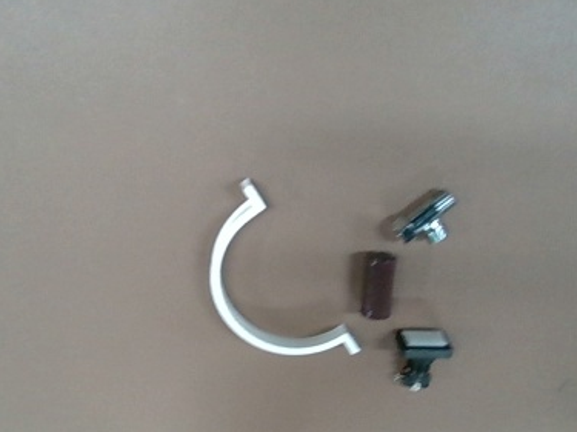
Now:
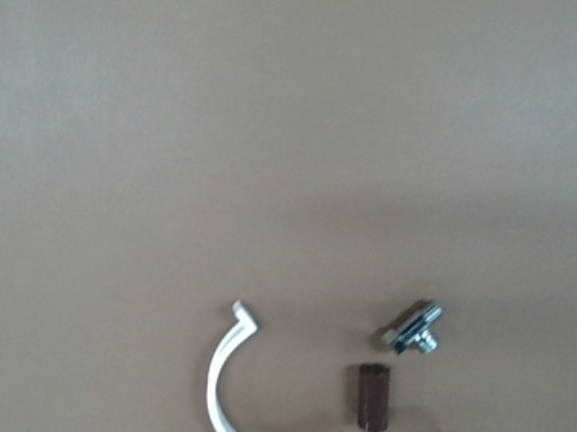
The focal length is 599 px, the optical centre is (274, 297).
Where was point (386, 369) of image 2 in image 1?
[393, 258]
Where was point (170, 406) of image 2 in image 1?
[173, 283]
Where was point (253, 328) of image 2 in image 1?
[261, 206]
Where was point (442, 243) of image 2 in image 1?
[461, 130]
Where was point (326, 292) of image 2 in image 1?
[338, 175]
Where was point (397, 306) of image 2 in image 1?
[409, 193]
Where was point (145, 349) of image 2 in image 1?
[151, 223]
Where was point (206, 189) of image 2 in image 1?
[221, 56]
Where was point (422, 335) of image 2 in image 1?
[431, 225]
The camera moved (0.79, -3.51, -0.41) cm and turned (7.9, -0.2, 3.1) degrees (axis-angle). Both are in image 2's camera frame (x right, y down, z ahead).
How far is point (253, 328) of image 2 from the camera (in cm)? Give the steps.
In image 1: (261, 206)
Lens distortion: small
Without the rotation = (261, 206) rotated by (-7.9, 0.2, -3.1) degrees = (261, 290)
Shift in y = 290 - 328 = -38 px
Pixels from centre = 290 - 297 = -7 px
Depth = (focal length * move down - pixels from centre * move ahead) / shift = (599 * (-3.51) - (-7) * (-0.41)) / (-38) = (-2102.49 - 2.87) / (-38) = -2105.36 / (-38) = 55.4 cm
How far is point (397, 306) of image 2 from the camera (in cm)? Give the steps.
In image 1: (409, 193)
Lens distortion: small
Without the rotation = (409, 193) rotated by (-7.9, 0.2, -3.1) degrees = (406, 269)
Shift in y = 269 - 306 = -37 px
Pixels from centre = 269 - 297 = -28 px
Depth = (focal length * move down - pixels from centre * move ahead) / shift = (599 * (-3.51) - (-28) * (-0.41)) / (-37) = (-2102.49 - 11.48) / (-37) = -2113.97 / (-37) = 57.1 cm
